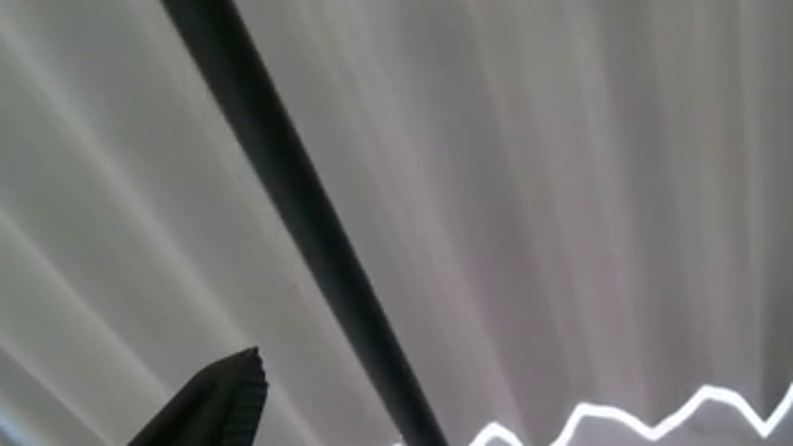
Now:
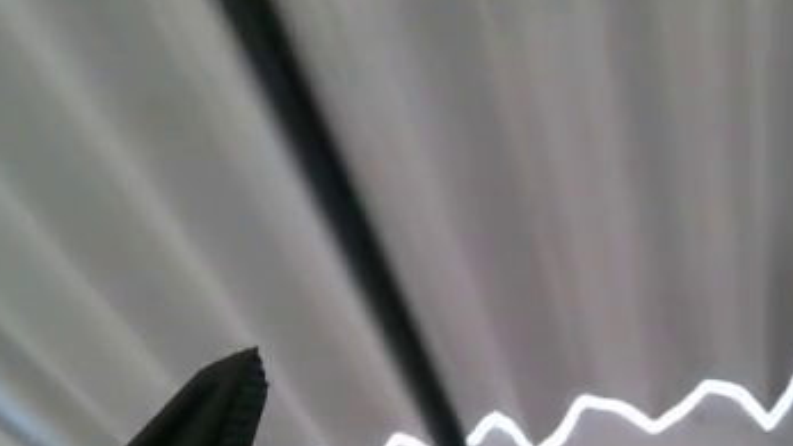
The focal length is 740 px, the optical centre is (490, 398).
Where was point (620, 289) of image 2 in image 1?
[619, 300]
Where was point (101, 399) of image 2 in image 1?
[98, 413]
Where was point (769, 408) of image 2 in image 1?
[765, 416]
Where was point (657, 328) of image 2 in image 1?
[656, 338]
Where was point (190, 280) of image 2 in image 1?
[187, 296]
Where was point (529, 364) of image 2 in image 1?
[528, 375]
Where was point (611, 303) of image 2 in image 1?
[610, 313]
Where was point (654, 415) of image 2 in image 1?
[652, 422]
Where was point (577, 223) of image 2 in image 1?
[574, 235]
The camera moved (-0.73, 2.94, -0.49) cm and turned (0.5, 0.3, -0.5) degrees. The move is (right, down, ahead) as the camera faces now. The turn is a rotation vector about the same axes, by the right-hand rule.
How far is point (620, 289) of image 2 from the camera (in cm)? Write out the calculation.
Match in image 1: (619, 300)
Lens distortion: small
With the camera's turn undone = (619, 300) rotated by (-0.5, -0.3, 0.5) degrees = (616, 308)
Parallax in y = 308 - 289 = 19 px
Pixels from centre = 308 - 398 = -90 px
Depth = (focal length * move down - pixels from centre * move ahead) / parallax = (740 * 2.94 - (-90) * (-0.49)) / 19 = (2175.6 - 44.1) / 19 = 2131.5 / 19 = 112.2 cm
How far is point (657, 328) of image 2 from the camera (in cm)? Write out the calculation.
Match in image 1: (656, 338)
Lens distortion: small
With the camera's turn undone = (656, 338) rotated by (-0.5, -0.3, 0.5) degrees = (652, 346)
Parallax in y = 346 - 328 = 18 px
Pixels from centre = 346 - 398 = -52 px
Depth = (focal length * move down - pixels from centre * move ahead) / parallax = (740 * 2.94 - (-52) * (-0.49)) / 18 = (2175.6 - 25.48) / 18 = 2150.12 / 18 = 119.5 cm
